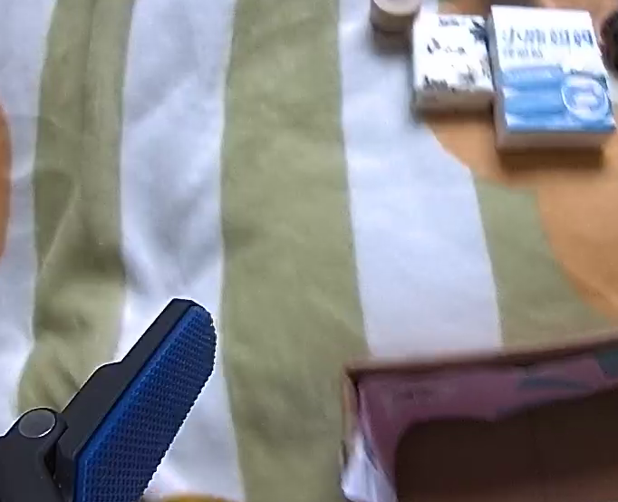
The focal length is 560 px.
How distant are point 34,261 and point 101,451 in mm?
277

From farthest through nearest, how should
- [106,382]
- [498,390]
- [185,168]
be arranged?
[185,168] → [498,390] → [106,382]

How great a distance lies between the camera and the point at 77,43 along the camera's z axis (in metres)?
0.343

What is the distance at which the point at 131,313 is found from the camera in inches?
12.02

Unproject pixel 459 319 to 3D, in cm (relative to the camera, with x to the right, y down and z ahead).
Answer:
(7.9, 3.7, 28.7)

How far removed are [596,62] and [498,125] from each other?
0.076m

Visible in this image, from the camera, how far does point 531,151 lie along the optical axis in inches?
12.08

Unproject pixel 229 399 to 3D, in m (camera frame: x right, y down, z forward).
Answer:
(-0.044, 0.078, 0.286)

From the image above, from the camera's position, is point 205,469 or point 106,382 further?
point 205,469

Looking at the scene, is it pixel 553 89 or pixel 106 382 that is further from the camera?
pixel 553 89

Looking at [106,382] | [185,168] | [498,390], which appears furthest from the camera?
[185,168]

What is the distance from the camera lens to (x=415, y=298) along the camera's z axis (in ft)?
0.960

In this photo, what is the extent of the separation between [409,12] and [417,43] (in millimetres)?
24

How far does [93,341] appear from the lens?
0.300 m

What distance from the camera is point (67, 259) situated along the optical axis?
0.314m

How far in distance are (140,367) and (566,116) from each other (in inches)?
10.83

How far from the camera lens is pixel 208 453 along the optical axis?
0.280m

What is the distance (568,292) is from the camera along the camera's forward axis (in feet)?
0.925

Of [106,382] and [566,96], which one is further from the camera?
[566,96]

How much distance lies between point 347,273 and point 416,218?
0.049m

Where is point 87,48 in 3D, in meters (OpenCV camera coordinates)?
(-0.159, -0.129, 0.342)

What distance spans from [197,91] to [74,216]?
10.9 centimetres

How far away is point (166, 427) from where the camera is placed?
102 millimetres
